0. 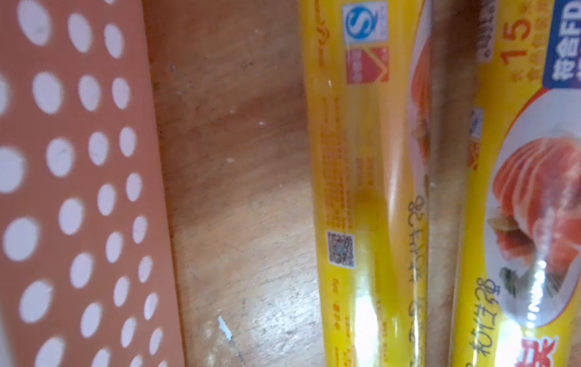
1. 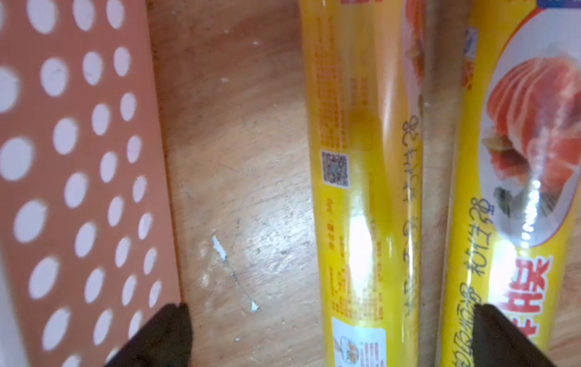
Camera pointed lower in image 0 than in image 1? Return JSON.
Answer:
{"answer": "no"}
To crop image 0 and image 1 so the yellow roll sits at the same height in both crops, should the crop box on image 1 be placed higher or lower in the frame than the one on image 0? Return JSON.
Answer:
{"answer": "higher"}
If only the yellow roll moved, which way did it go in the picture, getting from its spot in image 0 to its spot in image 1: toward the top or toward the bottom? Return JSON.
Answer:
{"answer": "toward the top"}
